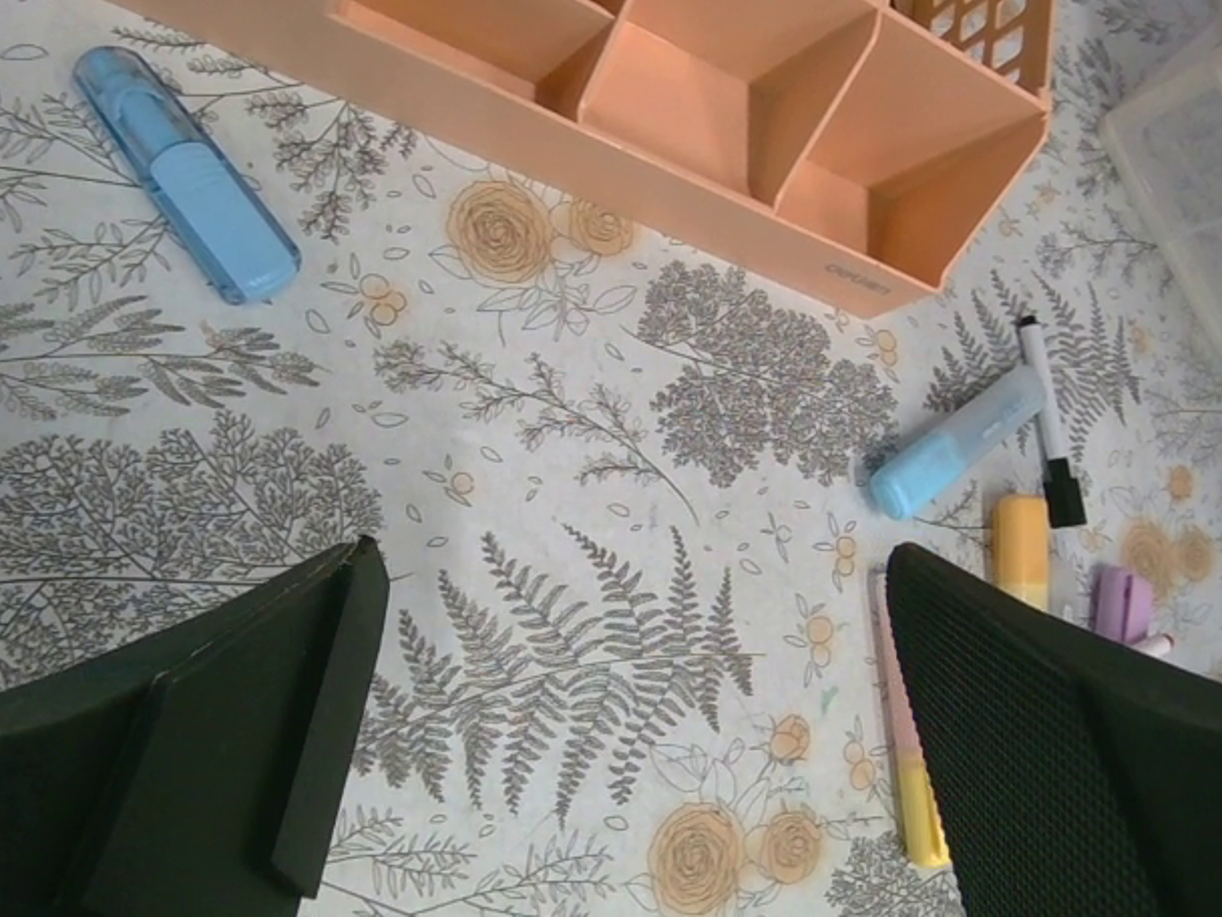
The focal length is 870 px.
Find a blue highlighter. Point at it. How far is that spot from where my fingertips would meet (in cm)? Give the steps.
Where the fingertips would meet: at (630, 552), depth ≈ 14.9 cm
Blue highlighter: at (222, 222), depth ≈ 25.8 cm
Ahead = object depth − fingertip depth = 25.8 − 14.9 = 10.9 cm
Right of the fingertips ≈ -12.5 cm
Down from the fingertips ≈ -8.5 cm
Total distance = √(ahead² + right² + down²) = √(10.9² + (-12.5)² + (-8.5)²) = 18.6 cm
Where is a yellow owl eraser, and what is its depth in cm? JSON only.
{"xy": [1020, 513], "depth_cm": 38.6}
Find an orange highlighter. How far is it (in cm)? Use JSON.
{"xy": [907, 791], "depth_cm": 34.7}
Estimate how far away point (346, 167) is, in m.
0.292
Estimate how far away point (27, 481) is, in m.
0.239
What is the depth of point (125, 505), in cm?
24.8
